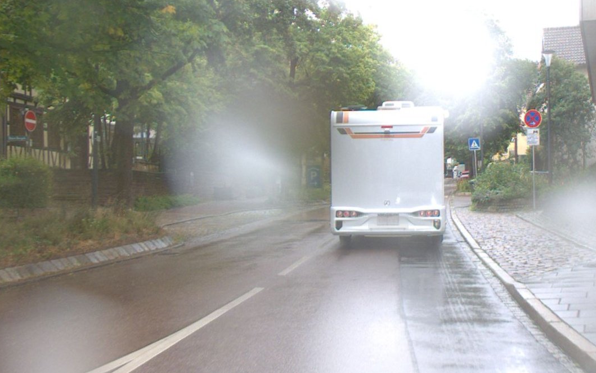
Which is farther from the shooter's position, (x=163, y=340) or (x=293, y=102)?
(x=293, y=102)

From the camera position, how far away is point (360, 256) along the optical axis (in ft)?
50.7

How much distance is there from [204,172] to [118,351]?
37.4 meters

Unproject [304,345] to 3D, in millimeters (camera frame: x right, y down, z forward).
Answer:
(57, 1312, 7901)

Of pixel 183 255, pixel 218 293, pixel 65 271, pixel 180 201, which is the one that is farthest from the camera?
pixel 180 201

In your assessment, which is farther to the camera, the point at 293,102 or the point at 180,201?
the point at 293,102

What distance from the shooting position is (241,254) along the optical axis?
53.9 feet

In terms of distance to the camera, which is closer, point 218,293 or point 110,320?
point 110,320

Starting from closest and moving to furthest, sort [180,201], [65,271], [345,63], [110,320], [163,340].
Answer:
[163,340] < [110,320] < [65,271] < [180,201] < [345,63]

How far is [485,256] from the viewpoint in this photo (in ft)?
49.4

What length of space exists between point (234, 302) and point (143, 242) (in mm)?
8027

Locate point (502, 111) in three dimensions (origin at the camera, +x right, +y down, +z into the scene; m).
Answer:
(13.43, -4.68, 58.67)

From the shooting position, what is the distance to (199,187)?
44.2m

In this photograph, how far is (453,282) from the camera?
55.8 ft

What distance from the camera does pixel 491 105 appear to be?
59.0 metres

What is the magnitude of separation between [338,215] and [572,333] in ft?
30.8

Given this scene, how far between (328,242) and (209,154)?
30.9 metres

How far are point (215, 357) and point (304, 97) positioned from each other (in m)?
37.9

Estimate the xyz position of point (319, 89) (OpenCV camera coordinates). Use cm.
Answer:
(102, -443, 4351)

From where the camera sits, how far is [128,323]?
29.9 feet

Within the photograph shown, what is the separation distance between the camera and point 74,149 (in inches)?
1573

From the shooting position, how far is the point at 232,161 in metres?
53.2

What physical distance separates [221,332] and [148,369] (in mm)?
1548
